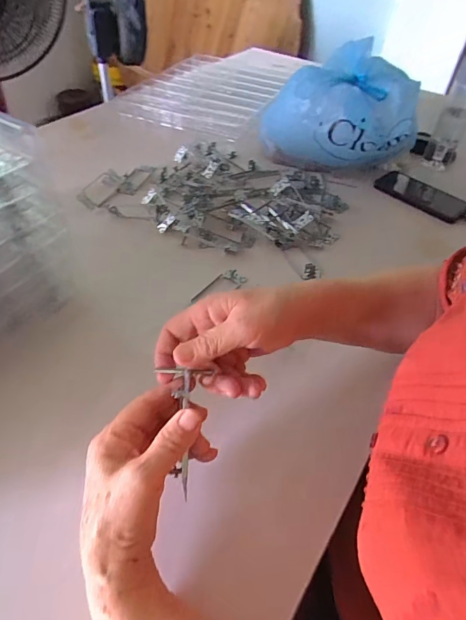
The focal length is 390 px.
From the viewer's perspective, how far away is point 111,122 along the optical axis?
905mm

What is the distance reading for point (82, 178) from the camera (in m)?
0.745

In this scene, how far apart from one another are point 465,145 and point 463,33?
5.400 feet

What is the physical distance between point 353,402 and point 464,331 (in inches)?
7.70

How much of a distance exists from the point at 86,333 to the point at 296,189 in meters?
0.451

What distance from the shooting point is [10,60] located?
0.981 metres

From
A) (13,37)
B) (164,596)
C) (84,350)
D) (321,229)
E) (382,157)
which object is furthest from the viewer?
(13,37)

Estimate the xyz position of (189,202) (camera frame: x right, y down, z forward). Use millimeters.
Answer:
(-73, -181, 664)

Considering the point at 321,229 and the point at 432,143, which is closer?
the point at 321,229

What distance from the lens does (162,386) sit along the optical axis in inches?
13.37

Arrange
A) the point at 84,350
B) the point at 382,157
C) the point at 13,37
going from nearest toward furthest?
the point at 84,350 → the point at 382,157 → the point at 13,37

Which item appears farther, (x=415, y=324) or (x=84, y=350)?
(x=84, y=350)

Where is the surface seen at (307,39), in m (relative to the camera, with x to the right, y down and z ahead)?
(0.303, -1.107, 1.613)

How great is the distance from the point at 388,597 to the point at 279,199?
1.910ft

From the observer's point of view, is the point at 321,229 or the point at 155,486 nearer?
the point at 155,486

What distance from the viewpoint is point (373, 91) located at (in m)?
0.739

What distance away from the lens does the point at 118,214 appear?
25.90 inches

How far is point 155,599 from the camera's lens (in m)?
0.271

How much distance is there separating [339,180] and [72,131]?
56.6cm

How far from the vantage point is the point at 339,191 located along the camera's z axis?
0.760 meters

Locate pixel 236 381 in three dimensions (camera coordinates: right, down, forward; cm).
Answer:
(0.3, 6.1, 33.6)

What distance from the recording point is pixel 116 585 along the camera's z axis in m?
0.263

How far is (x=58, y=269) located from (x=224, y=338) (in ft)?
0.862
